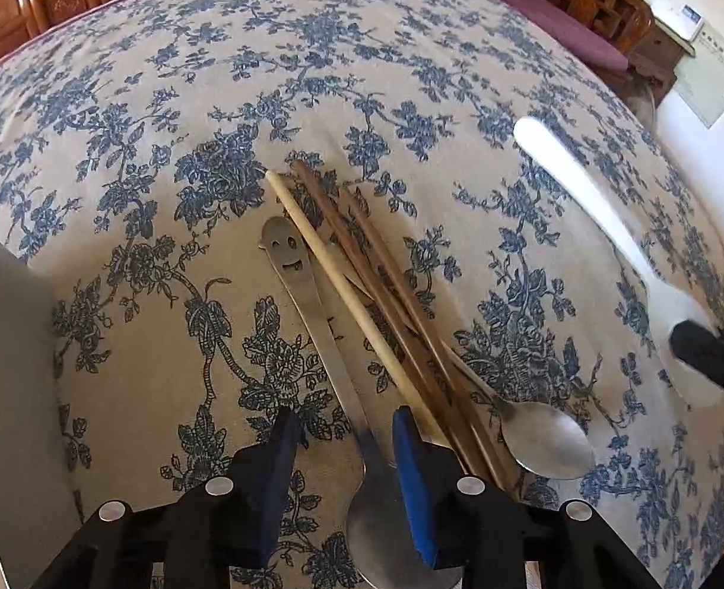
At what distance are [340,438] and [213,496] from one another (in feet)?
0.209

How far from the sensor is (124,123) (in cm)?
18.4

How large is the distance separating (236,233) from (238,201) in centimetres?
1.9

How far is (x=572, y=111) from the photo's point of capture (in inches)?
10.01

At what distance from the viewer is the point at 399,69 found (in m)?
0.233

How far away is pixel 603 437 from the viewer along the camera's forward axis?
0.136 meters

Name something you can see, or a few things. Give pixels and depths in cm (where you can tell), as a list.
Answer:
- big metal spoon (311, 309): 14.4 cm
- metal tray (9, 338)
- small metal spoon (549, 445): 12.6 cm

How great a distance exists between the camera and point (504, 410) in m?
0.136

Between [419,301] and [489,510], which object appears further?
[419,301]

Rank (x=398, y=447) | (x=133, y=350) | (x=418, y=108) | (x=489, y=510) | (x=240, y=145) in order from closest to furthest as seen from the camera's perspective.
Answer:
1. (x=489, y=510)
2. (x=398, y=447)
3. (x=133, y=350)
4. (x=240, y=145)
5. (x=418, y=108)

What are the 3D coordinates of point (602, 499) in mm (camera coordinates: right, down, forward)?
(114, 91, 123)

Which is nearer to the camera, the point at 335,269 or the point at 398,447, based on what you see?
the point at 398,447

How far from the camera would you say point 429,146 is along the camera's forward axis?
0.196 meters

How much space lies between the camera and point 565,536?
0.055m

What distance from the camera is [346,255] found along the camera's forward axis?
0.519 feet

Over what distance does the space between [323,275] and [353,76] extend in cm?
16.1

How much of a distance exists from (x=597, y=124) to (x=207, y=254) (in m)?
0.333

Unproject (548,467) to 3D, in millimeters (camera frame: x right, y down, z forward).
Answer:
(76, 67, 120)
